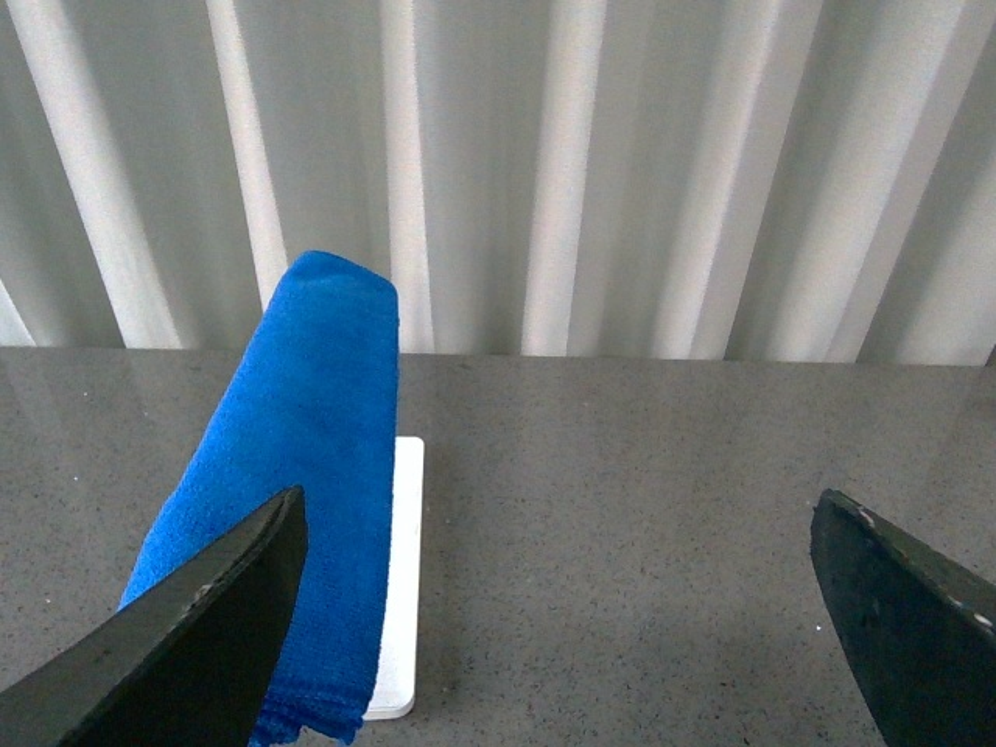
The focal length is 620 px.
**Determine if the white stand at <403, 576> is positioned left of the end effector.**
Yes

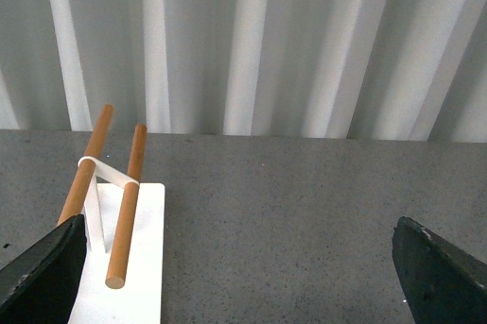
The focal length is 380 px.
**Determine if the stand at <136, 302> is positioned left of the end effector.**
Yes

